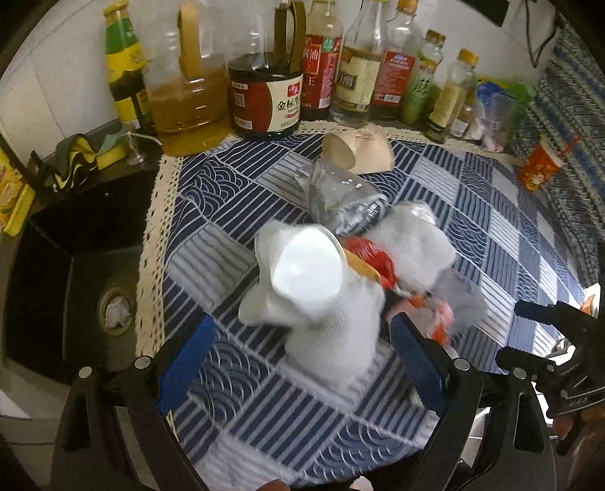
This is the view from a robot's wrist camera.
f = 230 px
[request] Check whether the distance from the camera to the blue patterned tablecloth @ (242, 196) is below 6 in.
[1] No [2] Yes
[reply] [1] No
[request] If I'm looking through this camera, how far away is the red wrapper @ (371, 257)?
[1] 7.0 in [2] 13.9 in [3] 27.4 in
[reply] [1] 7.0 in
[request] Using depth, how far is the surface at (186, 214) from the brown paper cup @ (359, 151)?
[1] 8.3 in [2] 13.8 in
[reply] [1] 8.3 in
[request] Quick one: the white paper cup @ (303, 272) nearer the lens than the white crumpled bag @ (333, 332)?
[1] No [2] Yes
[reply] [2] Yes
